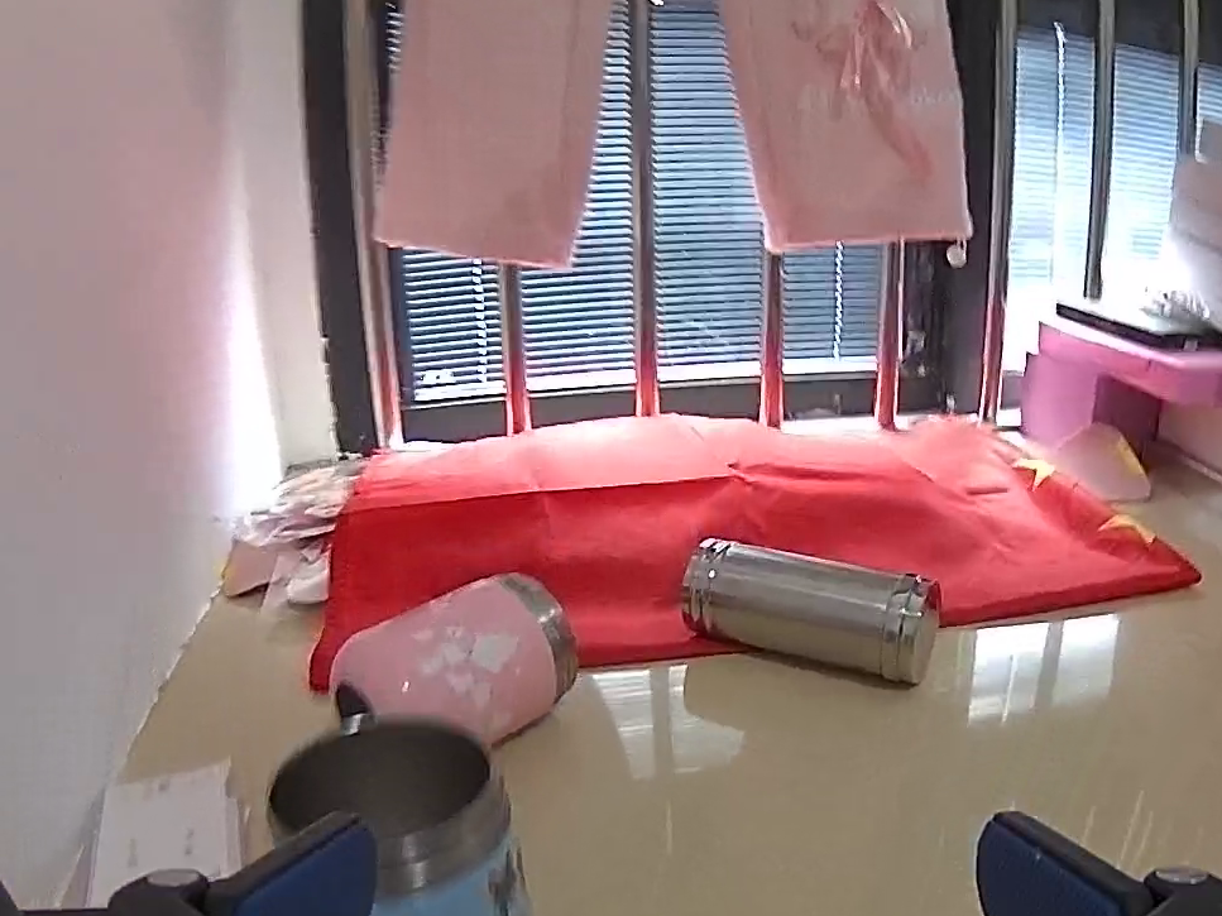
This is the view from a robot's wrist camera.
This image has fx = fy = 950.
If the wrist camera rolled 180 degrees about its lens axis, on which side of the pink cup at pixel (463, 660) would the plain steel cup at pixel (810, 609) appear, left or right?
left
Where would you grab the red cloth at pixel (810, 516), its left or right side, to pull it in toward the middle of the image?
left
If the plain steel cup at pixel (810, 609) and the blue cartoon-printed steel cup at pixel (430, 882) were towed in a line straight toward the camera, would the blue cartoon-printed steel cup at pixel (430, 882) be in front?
yes
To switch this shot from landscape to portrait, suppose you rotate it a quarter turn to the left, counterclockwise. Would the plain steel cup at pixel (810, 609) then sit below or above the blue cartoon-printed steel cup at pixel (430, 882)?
above
